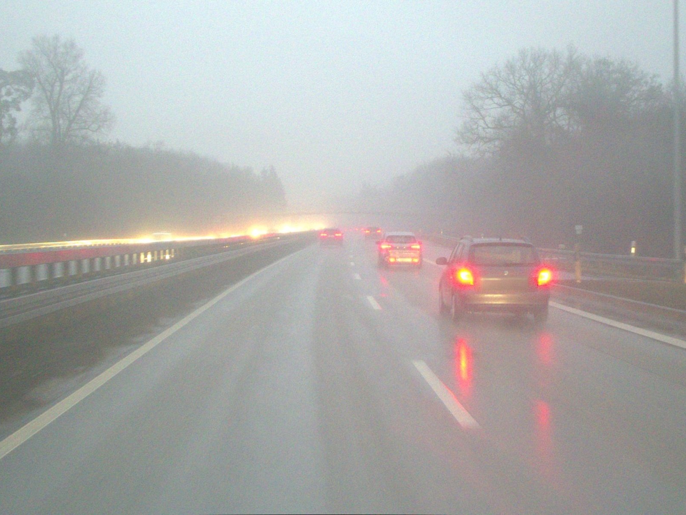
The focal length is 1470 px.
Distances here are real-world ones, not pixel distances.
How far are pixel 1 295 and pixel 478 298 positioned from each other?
8.52 meters

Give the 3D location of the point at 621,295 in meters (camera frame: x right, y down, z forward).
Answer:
(4.41, 0.60, 23.31)

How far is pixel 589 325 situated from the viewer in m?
23.2

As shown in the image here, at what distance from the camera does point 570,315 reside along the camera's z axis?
2342 cm

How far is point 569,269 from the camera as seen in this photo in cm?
2341

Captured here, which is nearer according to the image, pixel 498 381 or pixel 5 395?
pixel 5 395

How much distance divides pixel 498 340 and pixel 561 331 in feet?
3.27

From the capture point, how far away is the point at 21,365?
16101mm

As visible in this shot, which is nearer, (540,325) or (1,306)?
(1,306)

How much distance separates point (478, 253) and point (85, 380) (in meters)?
9.48

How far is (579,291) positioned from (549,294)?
48 centimetres

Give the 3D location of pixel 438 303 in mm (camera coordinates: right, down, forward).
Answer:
(1529, 733, 23494)

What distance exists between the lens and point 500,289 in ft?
76.9

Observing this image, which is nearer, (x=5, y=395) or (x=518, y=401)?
(x=5, y=395)

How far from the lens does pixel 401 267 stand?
56447mm

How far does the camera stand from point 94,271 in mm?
24279

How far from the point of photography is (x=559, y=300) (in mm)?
23341

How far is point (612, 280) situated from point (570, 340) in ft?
3.80

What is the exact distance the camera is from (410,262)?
56570 mm

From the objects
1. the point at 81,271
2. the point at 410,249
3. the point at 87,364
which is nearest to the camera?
the point at 87,364

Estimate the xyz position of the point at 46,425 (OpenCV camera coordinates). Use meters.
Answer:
(-2.33, 1.31, 11.53)

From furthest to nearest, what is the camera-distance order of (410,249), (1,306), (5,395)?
(410,249) → (1,306) → (5,395)

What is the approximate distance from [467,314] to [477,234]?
129 cm
